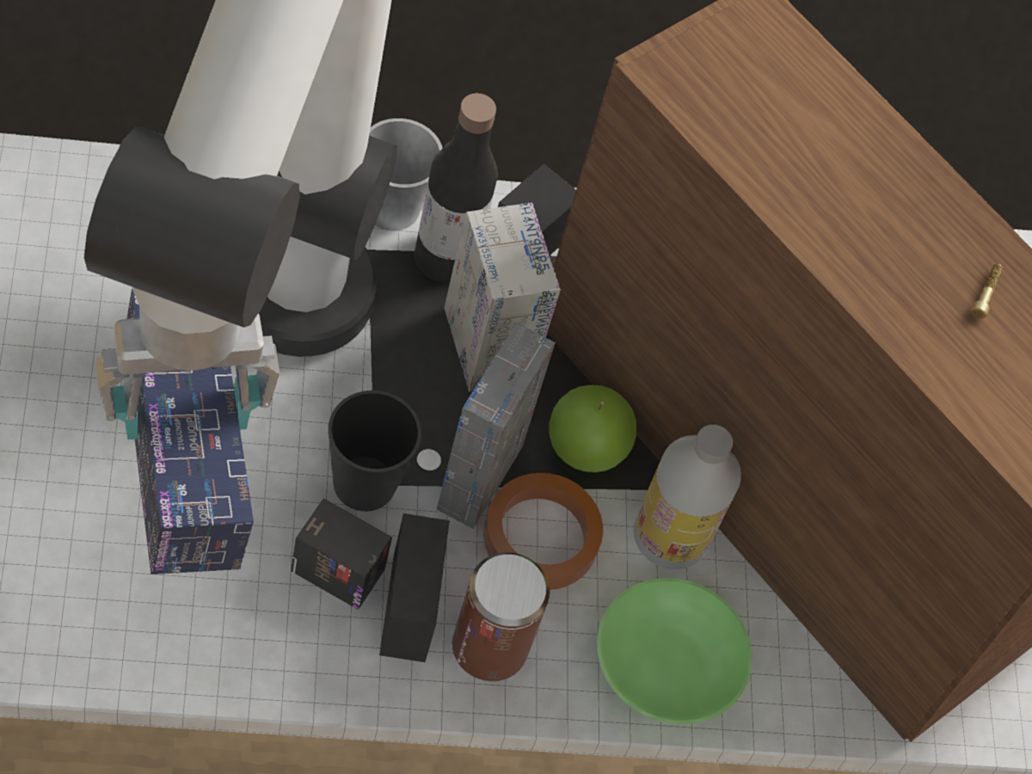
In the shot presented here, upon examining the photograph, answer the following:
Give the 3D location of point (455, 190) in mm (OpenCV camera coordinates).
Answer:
(-53, -173, 1992)

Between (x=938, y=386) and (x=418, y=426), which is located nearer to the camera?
(x=938, y=386)

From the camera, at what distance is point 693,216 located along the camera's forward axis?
179.7cm

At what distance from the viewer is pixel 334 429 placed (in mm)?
1932

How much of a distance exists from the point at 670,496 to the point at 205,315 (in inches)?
20.13

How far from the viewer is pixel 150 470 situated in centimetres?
169.5

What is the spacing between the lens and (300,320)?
203.0 centimetres

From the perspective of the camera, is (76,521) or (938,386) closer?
(938,386)

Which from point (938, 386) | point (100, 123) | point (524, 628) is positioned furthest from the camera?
point (100, 123)

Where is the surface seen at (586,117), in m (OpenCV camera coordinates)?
(0.079, -0.305, 2.564)

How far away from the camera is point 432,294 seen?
2.11 m

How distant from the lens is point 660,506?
1.93 m

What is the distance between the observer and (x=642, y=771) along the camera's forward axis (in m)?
2.67

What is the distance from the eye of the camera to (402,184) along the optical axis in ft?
7.08

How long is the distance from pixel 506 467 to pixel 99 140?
853mm

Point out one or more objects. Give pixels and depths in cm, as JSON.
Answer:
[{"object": "box", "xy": [340, 553], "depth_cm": 188.7}]

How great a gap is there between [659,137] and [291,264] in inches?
14.68

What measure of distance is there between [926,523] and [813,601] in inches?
8.99
